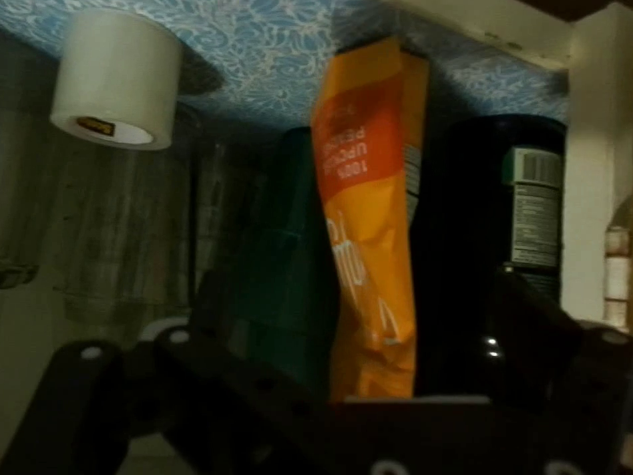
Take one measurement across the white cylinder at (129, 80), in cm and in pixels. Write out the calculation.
True size ≈ 5.5 cm
Edge pixels: (59, 69), (177, 88)
Size in pixels = sqrt((177 - 59)^2 + (88 - 69)^2) = 120 px
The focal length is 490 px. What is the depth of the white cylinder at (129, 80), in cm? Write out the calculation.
Depth = focal length * true size / size in pixels = 490 * 5.5 / 120 = 22.5 cm
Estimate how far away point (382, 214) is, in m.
0.21
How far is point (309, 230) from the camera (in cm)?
32.0
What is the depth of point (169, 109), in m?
0.24
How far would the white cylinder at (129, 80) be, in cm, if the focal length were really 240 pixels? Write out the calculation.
Depth = focal length * true size / size in pixels = 240 * 5.5 / 120 = 11.0 cm
